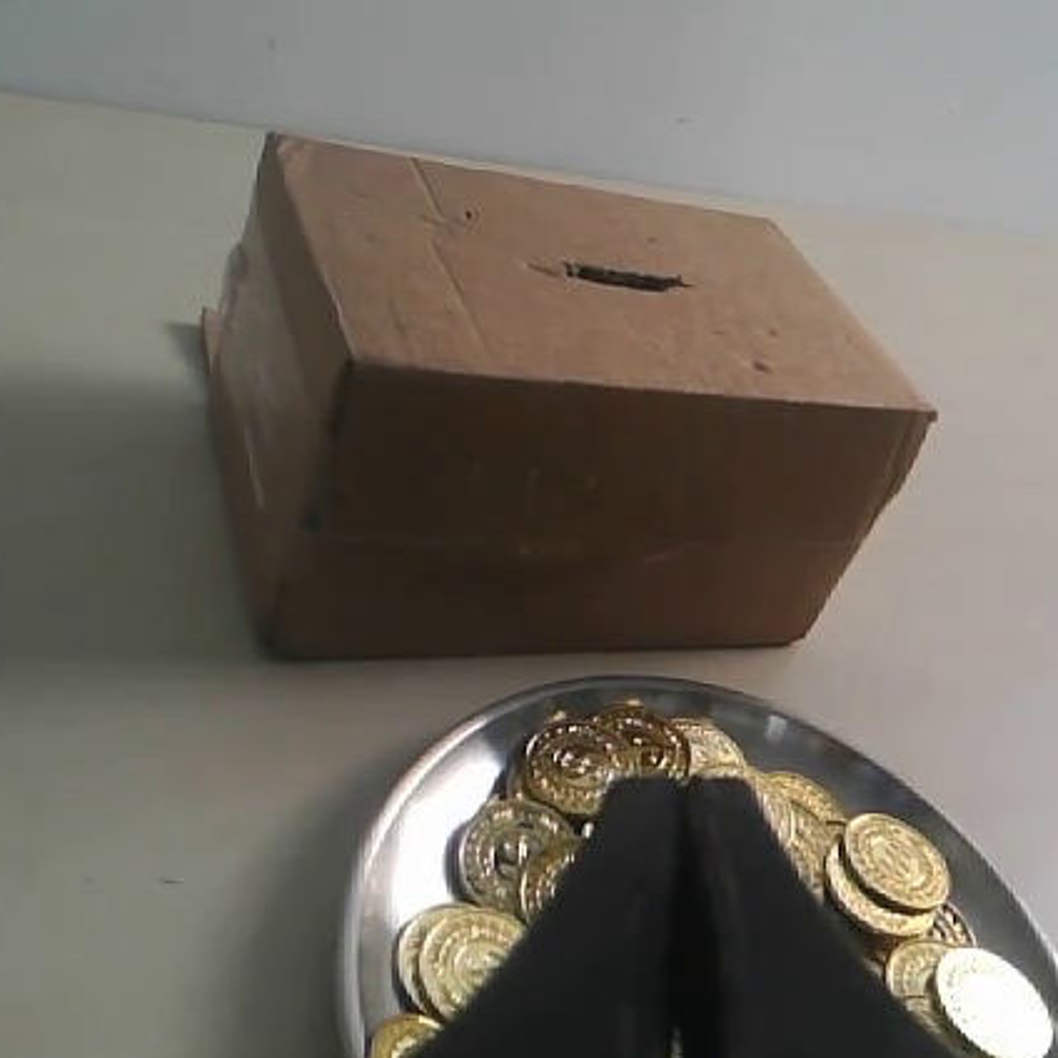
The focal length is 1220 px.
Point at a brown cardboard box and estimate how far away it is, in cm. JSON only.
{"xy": [530, 417], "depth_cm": 33.2}
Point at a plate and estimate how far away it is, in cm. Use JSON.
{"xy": [397, 879], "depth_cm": 30.4}
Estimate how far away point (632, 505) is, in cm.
37.0
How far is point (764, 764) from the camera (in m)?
0.386
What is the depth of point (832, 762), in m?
0.392
